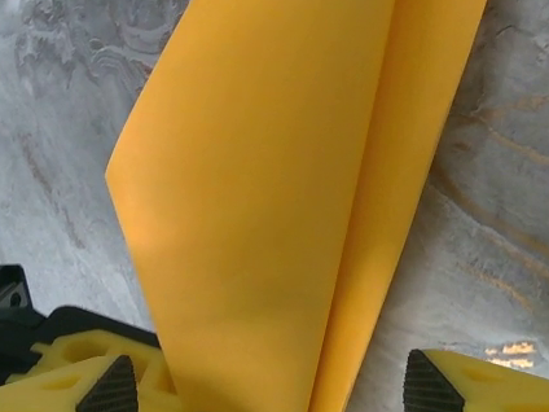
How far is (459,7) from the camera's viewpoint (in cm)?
10.0

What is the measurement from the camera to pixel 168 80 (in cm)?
9.0

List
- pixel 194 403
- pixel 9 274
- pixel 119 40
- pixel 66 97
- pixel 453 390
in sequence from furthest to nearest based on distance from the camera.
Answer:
1. pixel 66 97
2. pixel 119 40
3. pixel 9 274
4. pixel 194 403
5. pixel 453 390

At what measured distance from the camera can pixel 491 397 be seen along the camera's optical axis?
2.86 inches

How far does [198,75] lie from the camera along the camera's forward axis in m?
0.089

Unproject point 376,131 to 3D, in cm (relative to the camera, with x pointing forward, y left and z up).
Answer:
(10.5, -2.1, 1.6)

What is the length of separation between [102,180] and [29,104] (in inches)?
4.67

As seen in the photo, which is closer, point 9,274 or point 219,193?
point 219,193

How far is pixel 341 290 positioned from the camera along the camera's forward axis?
0.375ft

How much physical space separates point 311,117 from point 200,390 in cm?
6.9

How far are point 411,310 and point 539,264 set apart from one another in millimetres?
34

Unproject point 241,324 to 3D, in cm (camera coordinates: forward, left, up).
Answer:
(11.0, 0.7, -2.5)

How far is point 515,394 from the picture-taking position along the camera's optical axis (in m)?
0.073

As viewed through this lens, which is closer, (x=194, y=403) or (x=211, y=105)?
(x=211, y=105)

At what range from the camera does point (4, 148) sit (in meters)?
0.374

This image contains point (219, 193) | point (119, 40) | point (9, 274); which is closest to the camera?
point (219, 193)

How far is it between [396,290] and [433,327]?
12 mm

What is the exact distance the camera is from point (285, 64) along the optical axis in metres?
0.089

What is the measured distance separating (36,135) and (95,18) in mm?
108

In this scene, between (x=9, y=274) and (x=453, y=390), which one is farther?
(x=9, y=274)

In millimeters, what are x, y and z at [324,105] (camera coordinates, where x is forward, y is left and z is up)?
(91, -9, 18)

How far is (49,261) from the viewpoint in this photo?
1.040 feet
